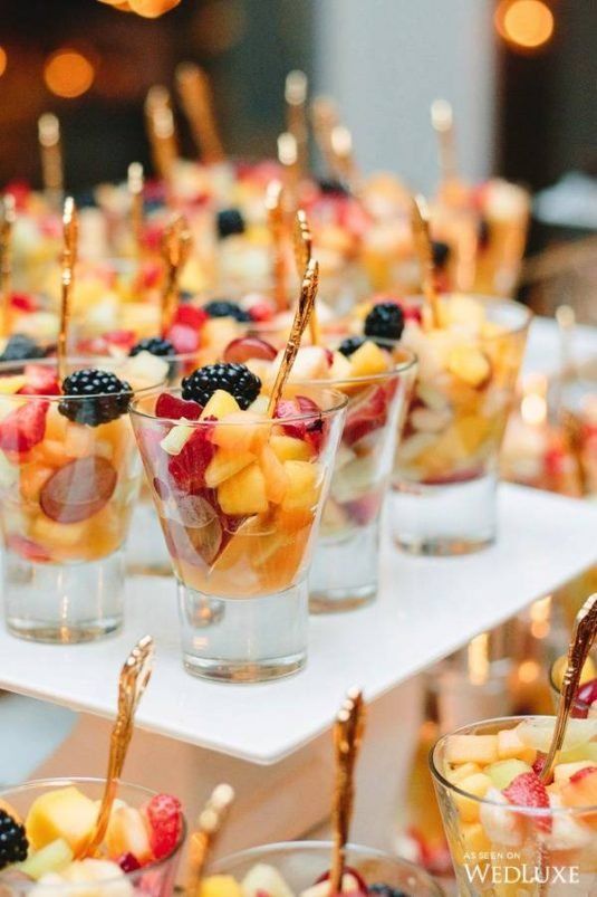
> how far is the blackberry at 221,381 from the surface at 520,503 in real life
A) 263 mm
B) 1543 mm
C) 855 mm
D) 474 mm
A
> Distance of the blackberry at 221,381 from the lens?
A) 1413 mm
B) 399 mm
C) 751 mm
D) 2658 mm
C
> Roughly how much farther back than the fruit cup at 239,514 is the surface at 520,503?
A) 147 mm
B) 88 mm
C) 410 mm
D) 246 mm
D
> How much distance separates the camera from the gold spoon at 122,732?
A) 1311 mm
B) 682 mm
B
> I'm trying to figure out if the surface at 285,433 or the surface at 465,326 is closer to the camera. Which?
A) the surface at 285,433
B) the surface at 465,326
A
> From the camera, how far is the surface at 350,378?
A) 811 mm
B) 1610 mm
A
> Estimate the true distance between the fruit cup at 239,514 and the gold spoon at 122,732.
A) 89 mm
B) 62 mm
A
